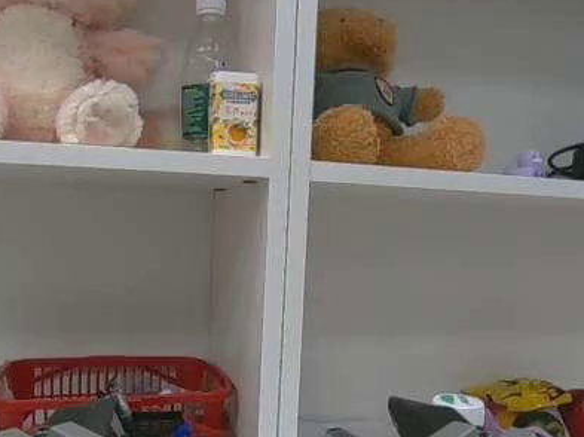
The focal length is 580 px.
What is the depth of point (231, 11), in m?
0.668
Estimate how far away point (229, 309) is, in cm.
65.6
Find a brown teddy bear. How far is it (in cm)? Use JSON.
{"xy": [361, 113], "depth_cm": 54.9}
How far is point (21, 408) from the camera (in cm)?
53.7
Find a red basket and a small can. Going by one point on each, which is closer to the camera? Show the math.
Red basket: at (48, 381), depth ≈ 70.4 cm
Small can: at (237, 91), depth ≈ 53.5 cm
Depths: 53.5 < 70.4
Closer: small can
